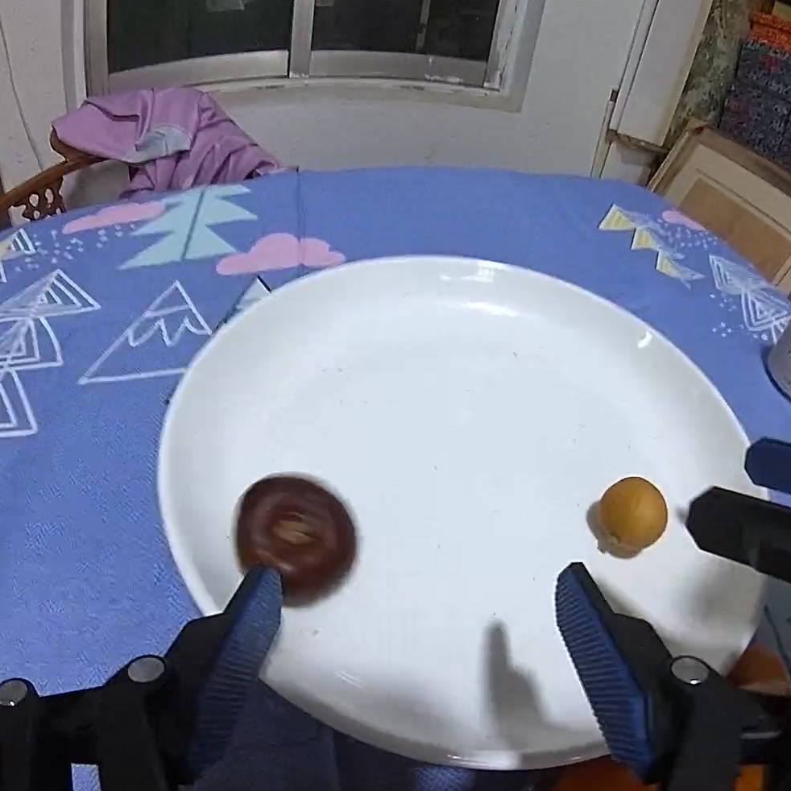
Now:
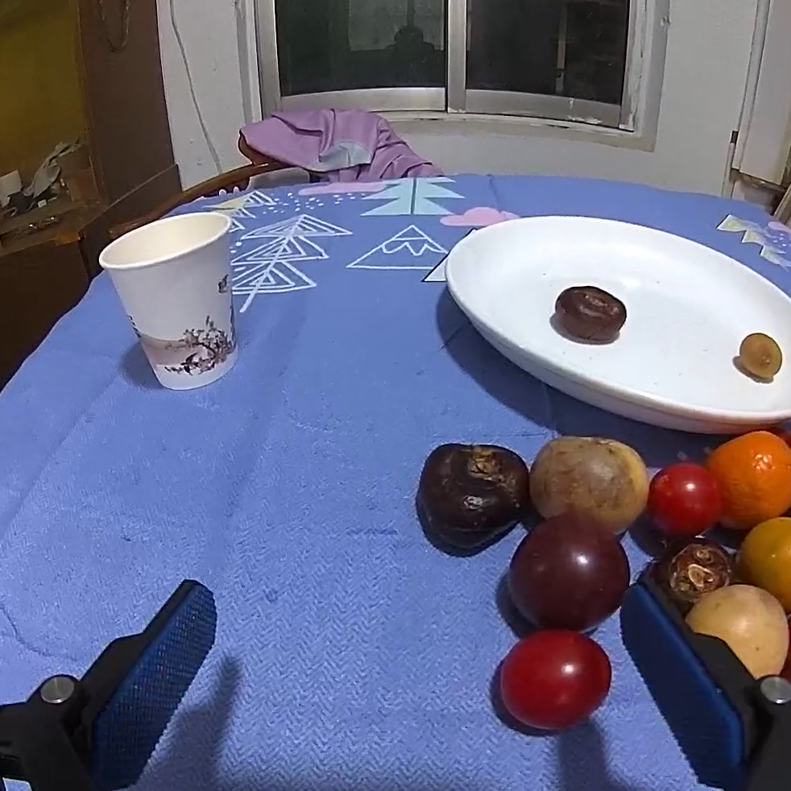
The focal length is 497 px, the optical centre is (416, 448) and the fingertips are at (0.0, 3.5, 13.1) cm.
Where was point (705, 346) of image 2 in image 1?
[558, 474]
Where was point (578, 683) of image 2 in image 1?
out of view
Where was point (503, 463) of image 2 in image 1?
out of view
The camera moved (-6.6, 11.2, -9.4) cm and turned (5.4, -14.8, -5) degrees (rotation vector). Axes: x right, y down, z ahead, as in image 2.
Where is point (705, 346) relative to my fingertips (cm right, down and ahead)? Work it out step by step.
Match in image 1: (558, 474)
Lens distortion: too large to triangulate
Estimated depth ≈ 27.7 cm
Right of the camera ≈ 18.6 cm
Down from the camera ≈ -6.6 cm
Offset = (right, down, depth) - fingertips = (18.6, -6.6, 27.7) - (0.0, 3.5, 13.1) = (18.6, -10.1, 14.6) cm
Would the fingertips close on that exact spot? no
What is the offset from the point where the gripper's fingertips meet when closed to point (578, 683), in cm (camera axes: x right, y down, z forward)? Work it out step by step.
Match in image 1: out of view, so can't triangulate
Estimated depth ≈ 12.3 cm
Right of the camera ≈ 4.5 cm
Down from the camera ≈ 6.6 cm
Offset = (right, down, depth) - fingertips = (4.5, 6.6, 12.3) - (0.0, 3.5, 13.1) = (4.5, 3.1, -0.8) cm
Would the fingertips close on that exact spot? no
